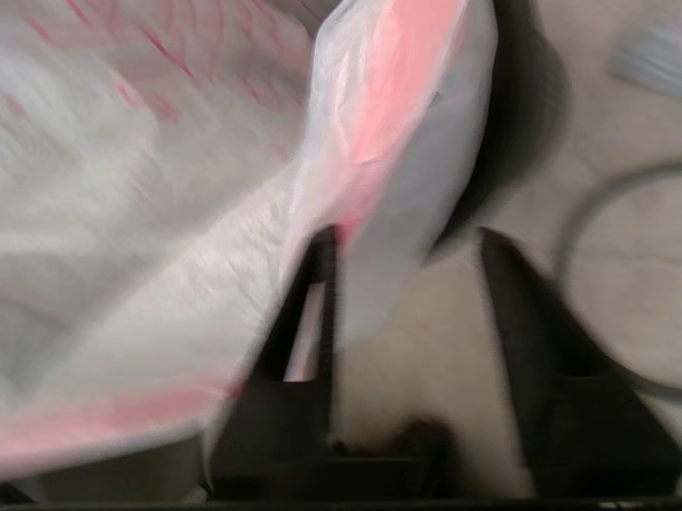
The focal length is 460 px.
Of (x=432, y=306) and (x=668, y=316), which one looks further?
(x=432, y=306)

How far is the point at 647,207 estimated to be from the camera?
42.9 centimetres

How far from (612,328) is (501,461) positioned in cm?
25.0

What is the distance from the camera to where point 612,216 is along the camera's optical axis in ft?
1.48

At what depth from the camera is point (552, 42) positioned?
1.460 feet

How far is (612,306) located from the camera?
0.47 m

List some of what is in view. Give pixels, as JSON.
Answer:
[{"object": "hem", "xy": [386, 106]}]

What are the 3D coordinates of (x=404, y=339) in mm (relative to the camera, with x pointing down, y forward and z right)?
(121, 648, 93)

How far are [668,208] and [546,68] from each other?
18.6cm

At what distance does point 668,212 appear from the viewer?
41.9cm

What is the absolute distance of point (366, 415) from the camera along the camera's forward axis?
0.73 meters

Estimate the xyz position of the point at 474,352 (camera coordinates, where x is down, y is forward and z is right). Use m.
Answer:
(0.128, 0.585, 0.177)

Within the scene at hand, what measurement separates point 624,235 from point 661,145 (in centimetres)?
9.4

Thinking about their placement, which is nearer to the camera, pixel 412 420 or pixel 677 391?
pixel 677 391

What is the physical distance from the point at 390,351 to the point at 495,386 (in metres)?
0.16

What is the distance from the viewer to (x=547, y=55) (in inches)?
17.73

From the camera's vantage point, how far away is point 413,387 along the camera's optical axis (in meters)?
0.66
